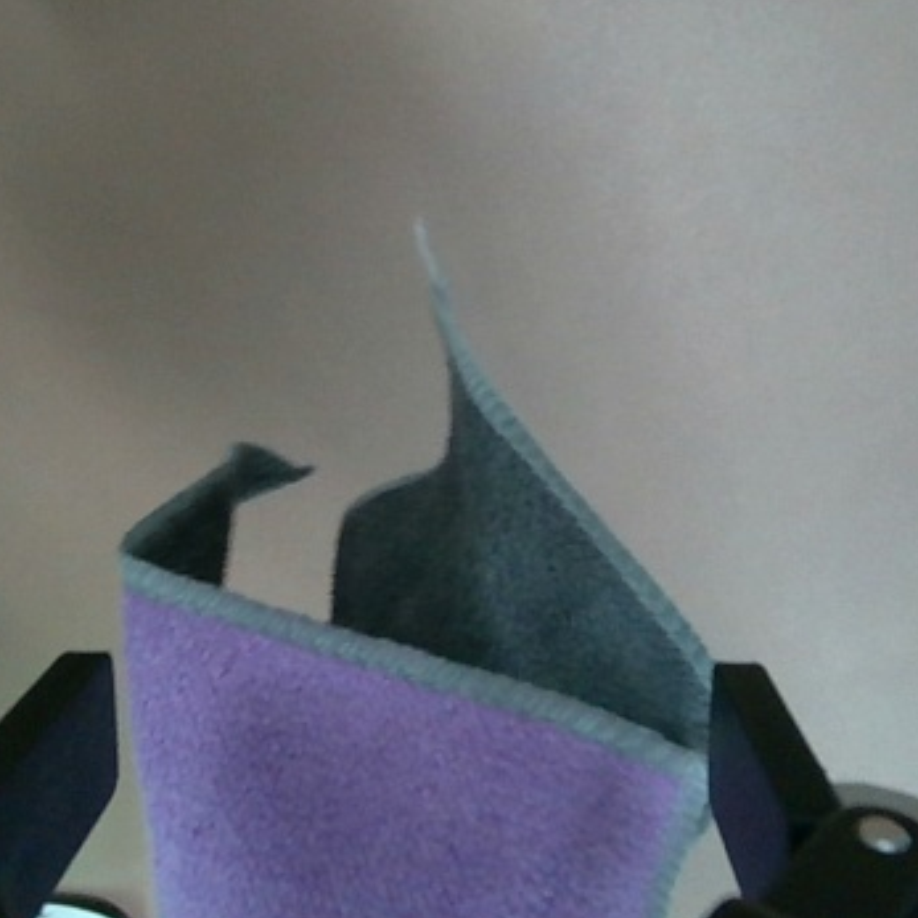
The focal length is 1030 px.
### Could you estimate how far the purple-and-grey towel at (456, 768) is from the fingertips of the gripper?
Something like 0.7in.

